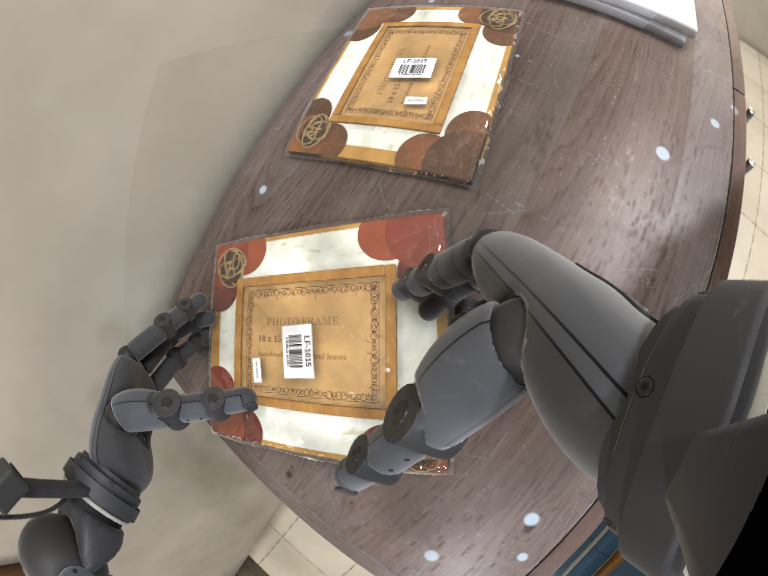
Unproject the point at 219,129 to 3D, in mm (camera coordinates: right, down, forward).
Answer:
(-175, -168, 295)

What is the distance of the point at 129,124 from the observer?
210 mm

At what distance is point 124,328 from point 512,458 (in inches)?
16.22

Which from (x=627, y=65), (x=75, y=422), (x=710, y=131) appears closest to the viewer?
(x=710, y=131)

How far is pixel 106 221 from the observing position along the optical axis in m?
0.235

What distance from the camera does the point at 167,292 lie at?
0.338 meters

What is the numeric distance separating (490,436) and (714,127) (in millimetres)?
348

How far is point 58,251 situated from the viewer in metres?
0.200

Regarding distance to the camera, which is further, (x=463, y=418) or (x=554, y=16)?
(x=554, y=16)

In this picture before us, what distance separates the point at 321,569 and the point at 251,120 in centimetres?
151.9

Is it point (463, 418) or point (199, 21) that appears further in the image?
point (199, 21)

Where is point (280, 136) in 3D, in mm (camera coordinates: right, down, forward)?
(-115, -169, 331)

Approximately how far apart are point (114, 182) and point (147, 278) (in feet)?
0.392

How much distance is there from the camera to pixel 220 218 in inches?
13.40

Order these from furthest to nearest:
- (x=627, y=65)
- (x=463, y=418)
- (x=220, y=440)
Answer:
(x=220, y=440) > (x=627, y=65) > (x=463, y=418)

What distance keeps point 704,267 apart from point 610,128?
0.138 m

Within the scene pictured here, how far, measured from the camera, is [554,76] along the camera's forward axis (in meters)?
0.235

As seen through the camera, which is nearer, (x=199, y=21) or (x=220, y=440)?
(x=199, y=21)

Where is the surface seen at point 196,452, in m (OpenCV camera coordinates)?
(-0.363, 0.319, 0.516)

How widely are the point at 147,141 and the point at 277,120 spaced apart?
0.506 ft

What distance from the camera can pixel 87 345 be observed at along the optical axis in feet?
0.858

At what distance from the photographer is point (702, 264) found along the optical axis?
0.171 meters

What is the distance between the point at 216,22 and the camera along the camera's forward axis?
8.52 inches
